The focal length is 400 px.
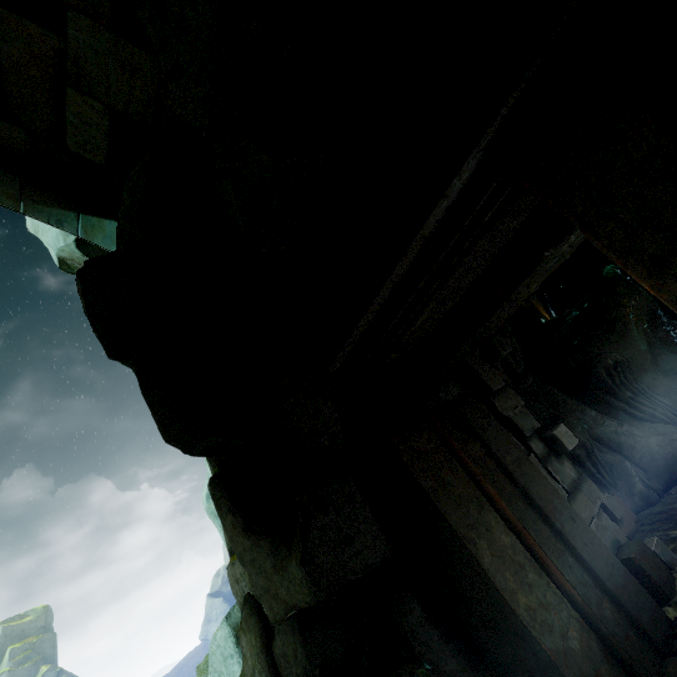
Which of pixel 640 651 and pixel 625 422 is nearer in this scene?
pixel 640 651

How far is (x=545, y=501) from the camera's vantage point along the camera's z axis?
4049 millimetres

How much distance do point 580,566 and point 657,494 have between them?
459 centimetres

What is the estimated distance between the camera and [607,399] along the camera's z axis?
9264 mm

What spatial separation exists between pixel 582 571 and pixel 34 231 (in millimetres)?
10280

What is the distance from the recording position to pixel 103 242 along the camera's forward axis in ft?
18.8

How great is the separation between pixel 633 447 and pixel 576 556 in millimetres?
5002

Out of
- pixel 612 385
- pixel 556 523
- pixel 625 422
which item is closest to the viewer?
pixel 556 523

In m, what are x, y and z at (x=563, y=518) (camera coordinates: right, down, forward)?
(2.36, 1.90, 3.99)

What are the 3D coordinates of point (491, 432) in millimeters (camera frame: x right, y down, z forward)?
(1759, 1099, 4455)

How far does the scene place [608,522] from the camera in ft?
15.8

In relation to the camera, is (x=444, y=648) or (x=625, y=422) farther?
(x=625, y=422)

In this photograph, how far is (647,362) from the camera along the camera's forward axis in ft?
33.2

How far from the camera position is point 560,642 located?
2731 mm

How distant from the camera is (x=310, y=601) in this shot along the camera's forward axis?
127 inches

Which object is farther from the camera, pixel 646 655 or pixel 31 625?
pixel 31 625

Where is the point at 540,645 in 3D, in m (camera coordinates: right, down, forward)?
(1.43, 2.18, 2.67)

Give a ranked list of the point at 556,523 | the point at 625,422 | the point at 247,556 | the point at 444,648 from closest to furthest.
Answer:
1. the point at 444,648
2. the point at 247,556
3. the point at 556,523
4. the point at 625,422

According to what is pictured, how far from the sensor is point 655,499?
261 inches

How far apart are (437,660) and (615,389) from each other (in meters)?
8.55

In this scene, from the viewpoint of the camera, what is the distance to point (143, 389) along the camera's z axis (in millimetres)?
3840

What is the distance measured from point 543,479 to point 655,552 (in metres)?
1.58

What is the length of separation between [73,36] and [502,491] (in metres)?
6.42
